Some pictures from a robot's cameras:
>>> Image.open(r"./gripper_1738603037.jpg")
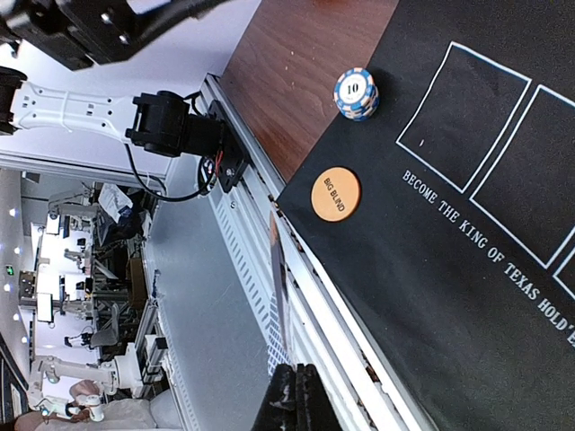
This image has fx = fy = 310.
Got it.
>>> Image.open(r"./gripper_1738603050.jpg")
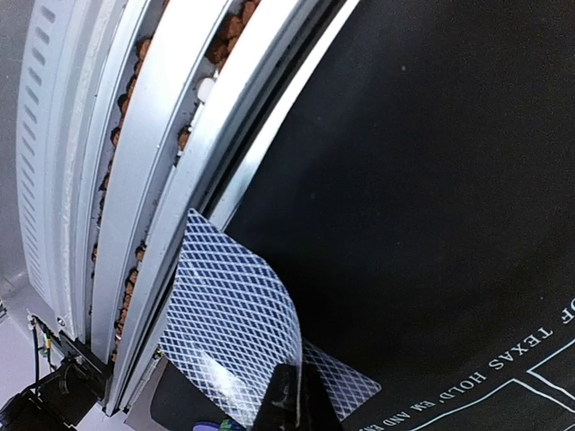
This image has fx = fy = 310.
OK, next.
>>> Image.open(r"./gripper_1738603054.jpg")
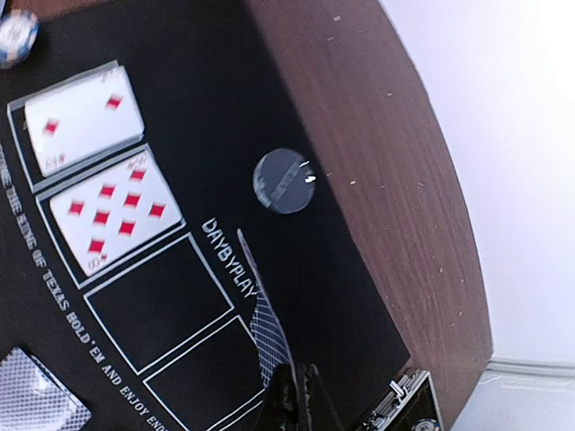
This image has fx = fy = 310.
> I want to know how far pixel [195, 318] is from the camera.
22.0 cm
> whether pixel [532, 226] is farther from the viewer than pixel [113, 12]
yes
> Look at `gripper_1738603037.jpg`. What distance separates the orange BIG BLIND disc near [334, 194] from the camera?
27.0 cm
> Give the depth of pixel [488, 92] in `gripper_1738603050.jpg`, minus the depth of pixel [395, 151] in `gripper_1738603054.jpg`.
-34.5 cm
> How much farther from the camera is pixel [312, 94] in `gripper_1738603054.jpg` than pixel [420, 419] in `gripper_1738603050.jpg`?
20.9 cm
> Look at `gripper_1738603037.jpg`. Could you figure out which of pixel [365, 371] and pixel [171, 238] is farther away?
pixel [171, 238]
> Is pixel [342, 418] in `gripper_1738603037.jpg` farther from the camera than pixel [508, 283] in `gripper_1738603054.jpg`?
no
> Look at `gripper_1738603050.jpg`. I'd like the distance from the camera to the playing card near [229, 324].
10.1 cm
